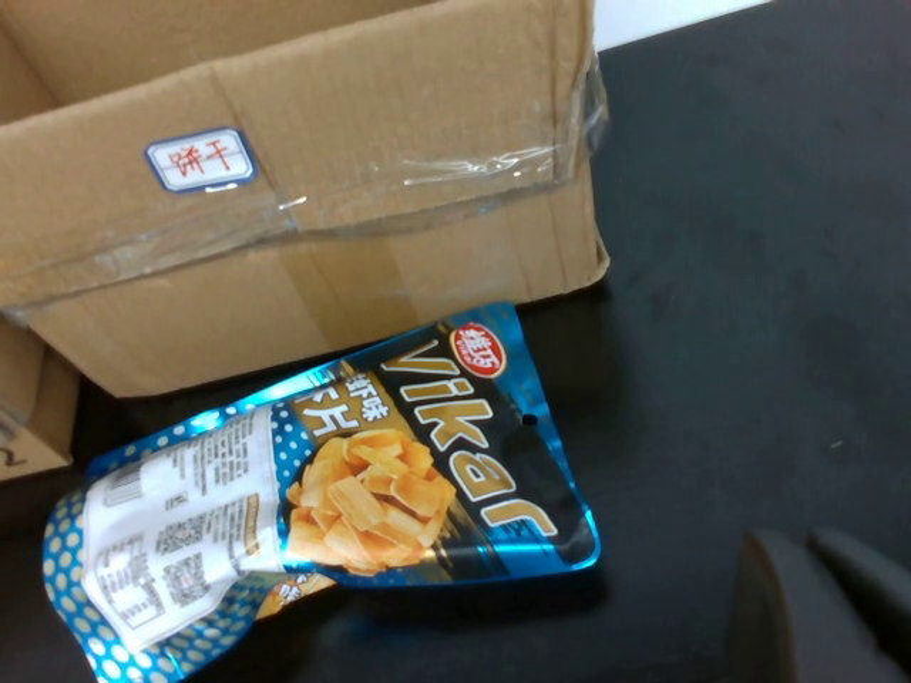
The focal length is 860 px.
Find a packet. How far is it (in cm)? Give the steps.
Position in the image: (403, 463)
Edge pixels: (59, 614), (554, 428)
Apparent span = sqrt((554 - 59)**2 + (614 - 428)**2) = 529 px
True span ~ 22.7 cm
Distance = focal length * true span / apparent span = 860 * 22.7 / 529 = 36.9 cm
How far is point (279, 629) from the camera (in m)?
0.383
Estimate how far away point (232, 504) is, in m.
0.379
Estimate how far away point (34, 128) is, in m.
0.322
